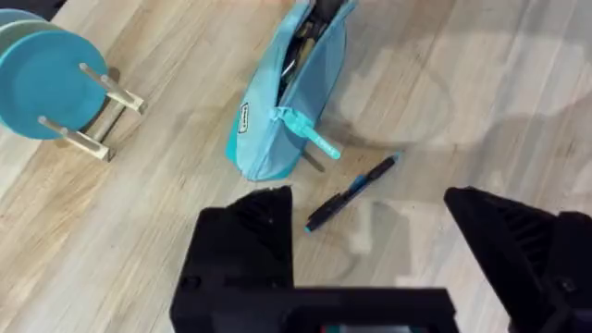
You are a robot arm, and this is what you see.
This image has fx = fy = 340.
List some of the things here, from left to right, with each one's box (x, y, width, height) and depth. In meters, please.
- blue plate: [0, 31, 107, 109], 0.322 m
- light blue pencil case: [226, 0, 130, 180], 0.306 m
- black pen: [304, 153, 97, 80], 0.376 m

